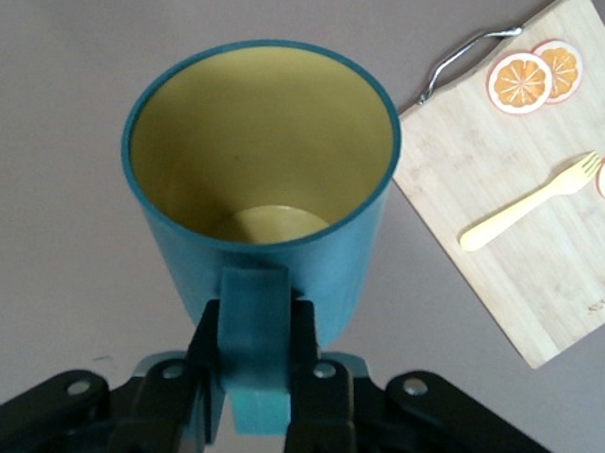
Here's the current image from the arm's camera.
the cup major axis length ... 10.6 cm.
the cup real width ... 7.0 cm.
